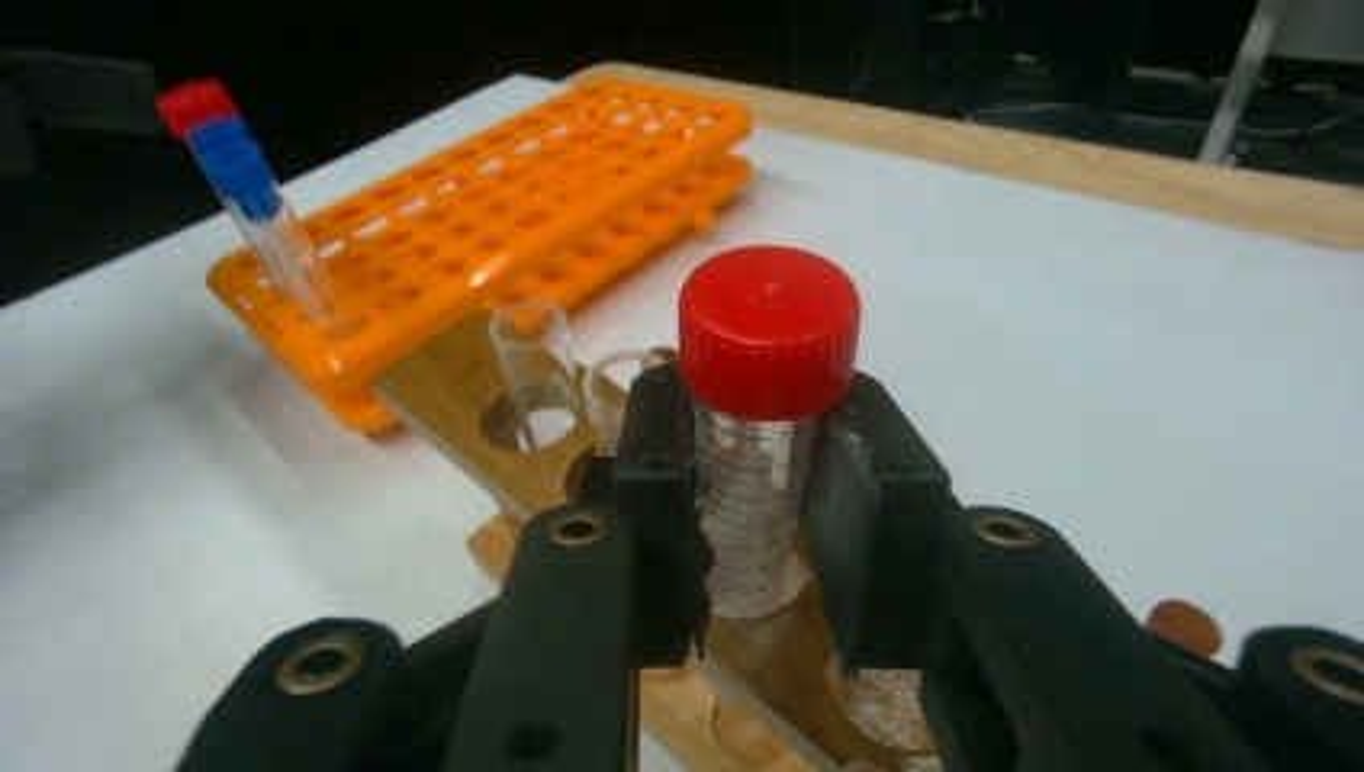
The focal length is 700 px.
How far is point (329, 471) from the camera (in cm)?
27.0
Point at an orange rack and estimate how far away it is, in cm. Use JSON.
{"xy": [554, 201], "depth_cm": 30.9}
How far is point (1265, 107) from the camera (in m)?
1.596
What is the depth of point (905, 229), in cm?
33.8
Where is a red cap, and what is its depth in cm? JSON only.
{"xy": [770, 310], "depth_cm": 6.8}
